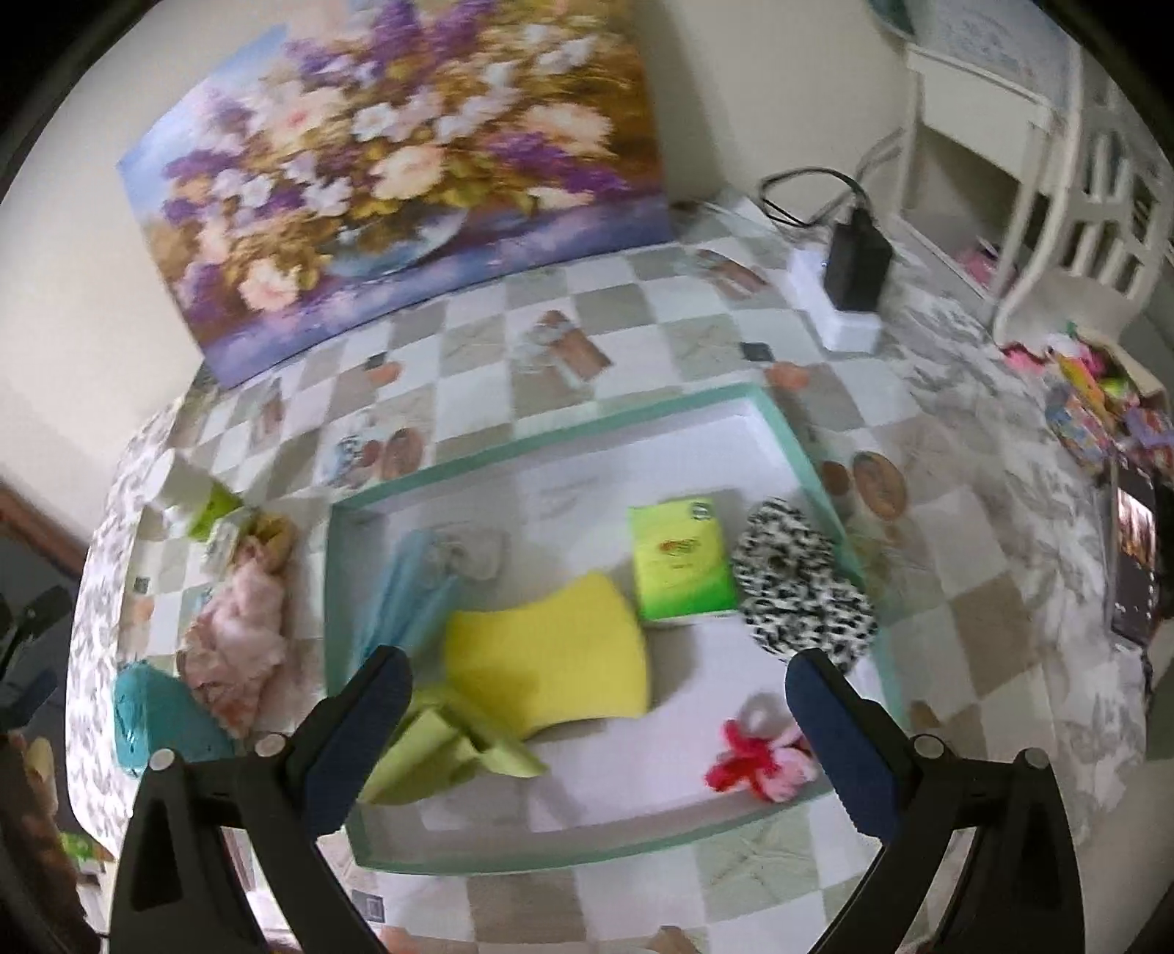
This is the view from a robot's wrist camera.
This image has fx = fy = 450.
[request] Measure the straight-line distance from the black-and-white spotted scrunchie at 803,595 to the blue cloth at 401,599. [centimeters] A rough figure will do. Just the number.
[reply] 19
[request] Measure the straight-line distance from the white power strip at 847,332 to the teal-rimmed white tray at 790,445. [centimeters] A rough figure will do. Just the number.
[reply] 14
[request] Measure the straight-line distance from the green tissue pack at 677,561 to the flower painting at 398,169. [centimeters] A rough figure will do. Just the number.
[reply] 43
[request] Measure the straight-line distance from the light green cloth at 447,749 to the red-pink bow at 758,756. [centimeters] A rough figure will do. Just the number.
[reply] 14
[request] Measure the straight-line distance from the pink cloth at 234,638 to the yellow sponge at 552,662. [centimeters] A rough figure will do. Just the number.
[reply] 23
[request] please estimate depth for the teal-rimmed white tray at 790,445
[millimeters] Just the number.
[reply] 243
